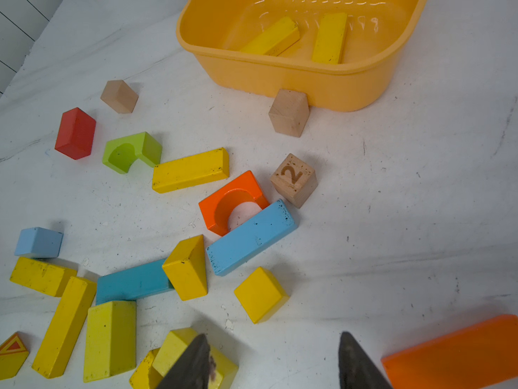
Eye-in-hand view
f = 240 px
After a left-right flip of the picture, where would the yellow cube located at <260, 293> sit relative to the yellow block located at <60, 337>: left or right?
left
From the viewpoint of someone looking back toward the camera, is the yellow block located at <60, 337> on their right or left?
right
